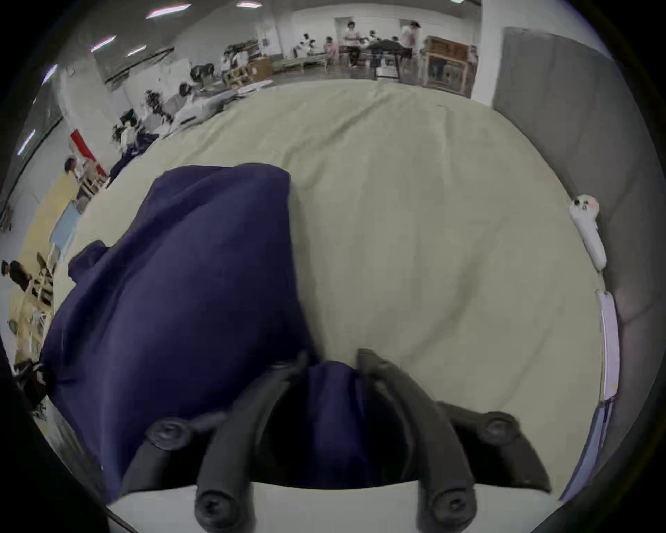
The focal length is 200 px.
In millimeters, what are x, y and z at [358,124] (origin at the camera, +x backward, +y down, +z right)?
(-230, -200, 36)

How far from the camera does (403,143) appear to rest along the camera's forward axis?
0.200 metres

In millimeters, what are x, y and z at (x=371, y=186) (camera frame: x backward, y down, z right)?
(-165, -72, 34)

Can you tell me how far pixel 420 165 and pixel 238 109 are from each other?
1.547ft

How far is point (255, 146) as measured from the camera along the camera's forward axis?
0.734ft

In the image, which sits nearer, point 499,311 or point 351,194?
point 499,311

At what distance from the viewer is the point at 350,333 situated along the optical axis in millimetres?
111

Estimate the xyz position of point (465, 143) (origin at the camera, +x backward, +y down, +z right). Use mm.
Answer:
(-205, -178, 191)

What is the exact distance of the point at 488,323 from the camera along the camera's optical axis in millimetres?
103

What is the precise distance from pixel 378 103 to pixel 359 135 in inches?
6.34

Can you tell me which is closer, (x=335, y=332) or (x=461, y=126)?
(x=335, y=332)

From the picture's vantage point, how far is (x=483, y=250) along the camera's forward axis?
0.419ft

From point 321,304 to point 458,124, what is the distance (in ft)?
1.225

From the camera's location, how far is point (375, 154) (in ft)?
0.620

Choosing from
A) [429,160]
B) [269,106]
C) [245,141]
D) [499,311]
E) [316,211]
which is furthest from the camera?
[269,106]

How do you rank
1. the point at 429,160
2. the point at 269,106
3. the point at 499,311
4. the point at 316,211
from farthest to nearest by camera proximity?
the point at 269,106 → the point at 429,160 → the point at 316,211 → the point at 499,311

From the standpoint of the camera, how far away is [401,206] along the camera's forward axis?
0.151m

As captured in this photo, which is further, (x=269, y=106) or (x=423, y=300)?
(x=269, y=106)

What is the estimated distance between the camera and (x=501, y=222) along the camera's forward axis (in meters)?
0.139

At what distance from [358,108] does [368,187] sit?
22.6cm

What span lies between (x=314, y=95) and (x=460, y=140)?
324 millimetres

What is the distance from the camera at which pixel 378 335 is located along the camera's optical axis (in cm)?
10.9

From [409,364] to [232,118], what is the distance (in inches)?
20.53
